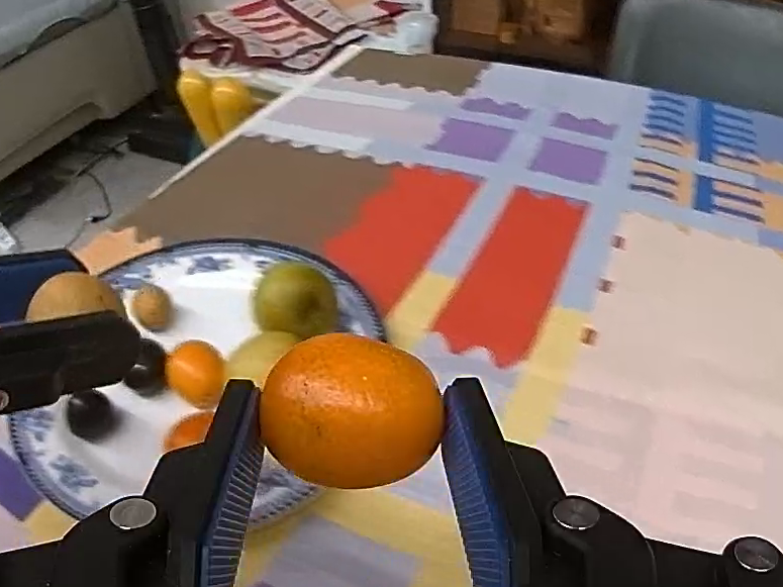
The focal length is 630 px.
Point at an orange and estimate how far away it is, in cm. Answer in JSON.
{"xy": [351, 410], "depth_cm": 10.3}
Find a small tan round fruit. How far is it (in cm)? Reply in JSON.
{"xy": [70, 292], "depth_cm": 14.9}
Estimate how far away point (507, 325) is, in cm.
35.5
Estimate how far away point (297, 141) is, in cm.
56.0
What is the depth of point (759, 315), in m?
0.34
